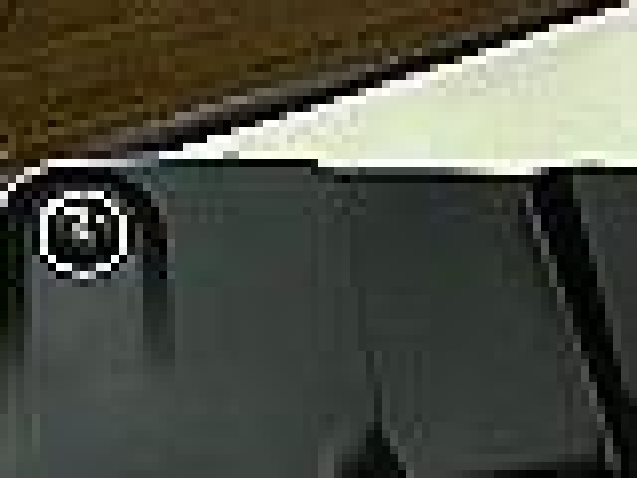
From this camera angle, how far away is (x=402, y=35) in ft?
2.940

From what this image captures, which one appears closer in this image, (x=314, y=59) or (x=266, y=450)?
(x=266, y=450)

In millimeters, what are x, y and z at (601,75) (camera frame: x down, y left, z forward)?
(-216, -376, 967)

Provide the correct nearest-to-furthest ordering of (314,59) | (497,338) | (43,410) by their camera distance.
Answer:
(43,410) → (497,338) → (314,59)

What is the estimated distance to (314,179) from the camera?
50.2 centimetres

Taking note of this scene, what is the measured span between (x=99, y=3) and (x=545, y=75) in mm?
548

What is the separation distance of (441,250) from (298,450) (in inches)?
8.18

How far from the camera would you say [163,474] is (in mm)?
399

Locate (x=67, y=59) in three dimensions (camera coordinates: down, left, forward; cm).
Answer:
(-18.2, 25.4, 75.4)

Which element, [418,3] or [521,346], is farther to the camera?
[418,3]

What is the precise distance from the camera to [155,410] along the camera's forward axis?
411mm

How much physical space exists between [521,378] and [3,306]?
33.7 cm

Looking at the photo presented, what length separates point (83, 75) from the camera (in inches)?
29.74

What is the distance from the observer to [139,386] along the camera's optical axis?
1.362ft

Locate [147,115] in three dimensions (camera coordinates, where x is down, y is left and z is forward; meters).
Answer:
(-0.129, 0.179, 0.776)

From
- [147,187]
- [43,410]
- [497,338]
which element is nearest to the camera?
[43,410]

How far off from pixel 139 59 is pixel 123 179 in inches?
14.26

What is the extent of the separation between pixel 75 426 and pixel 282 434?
11.6cm

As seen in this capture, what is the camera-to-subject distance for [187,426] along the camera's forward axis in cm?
41.1

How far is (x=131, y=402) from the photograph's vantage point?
411mm

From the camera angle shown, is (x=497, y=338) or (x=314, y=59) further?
(x=314, y=59)

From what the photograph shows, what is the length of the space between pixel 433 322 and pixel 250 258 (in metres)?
0.139

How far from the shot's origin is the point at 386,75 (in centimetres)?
88.8
